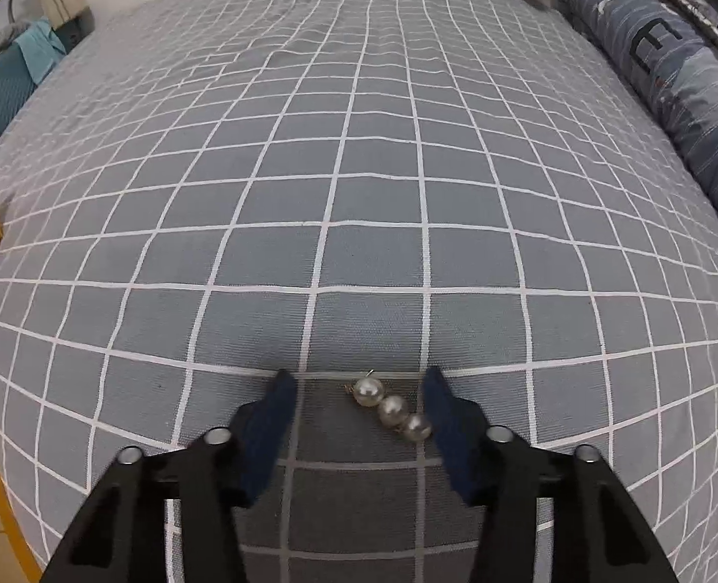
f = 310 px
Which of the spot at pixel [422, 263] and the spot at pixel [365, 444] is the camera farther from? the spot at pixel [422, 263]
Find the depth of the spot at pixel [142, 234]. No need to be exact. 15 cm
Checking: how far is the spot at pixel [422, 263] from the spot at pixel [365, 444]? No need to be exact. 8 cm
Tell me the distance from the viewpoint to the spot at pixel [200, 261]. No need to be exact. 14 cm
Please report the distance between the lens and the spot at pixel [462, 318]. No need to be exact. 13 cm
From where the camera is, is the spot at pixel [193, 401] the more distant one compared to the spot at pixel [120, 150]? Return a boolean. false
